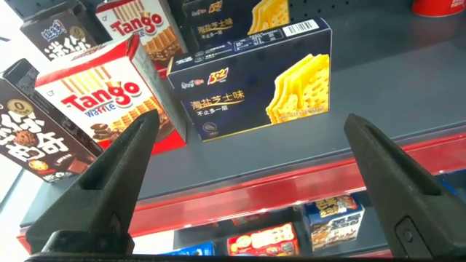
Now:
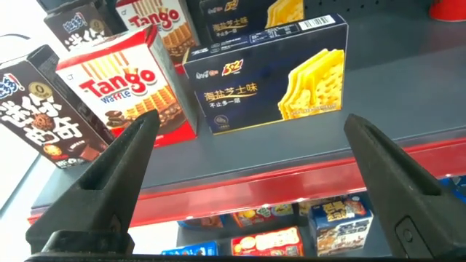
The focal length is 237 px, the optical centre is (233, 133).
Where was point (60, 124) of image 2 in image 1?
[44, 140]
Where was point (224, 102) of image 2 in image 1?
[212, 110]
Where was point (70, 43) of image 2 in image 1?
[50, 51]
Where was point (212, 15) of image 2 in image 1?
[196, 17]
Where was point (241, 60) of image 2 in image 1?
[226, 69]
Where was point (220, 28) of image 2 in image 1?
[205, 30]
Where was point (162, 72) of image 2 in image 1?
[146, 83]
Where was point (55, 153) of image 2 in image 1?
[42, 168]
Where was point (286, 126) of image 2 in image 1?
[275, 130]
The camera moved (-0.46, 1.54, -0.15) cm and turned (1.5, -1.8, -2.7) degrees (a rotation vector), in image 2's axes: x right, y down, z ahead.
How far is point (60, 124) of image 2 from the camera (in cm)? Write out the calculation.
In image 1: (44, 140)
Lens distortion: too large to triangulate
Depth ~ 28.2 cm
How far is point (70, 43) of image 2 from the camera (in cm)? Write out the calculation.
In image 1: (50, 51)
Lens distortion: small
Corrected for the turn = (50, 51) rotated by (-1.5, 1.8, 2.7) degrees = (67, 52)
Shift in y = 52 - 43 = 9 px, too small to triangulate
Depth ~ 39.3 cm
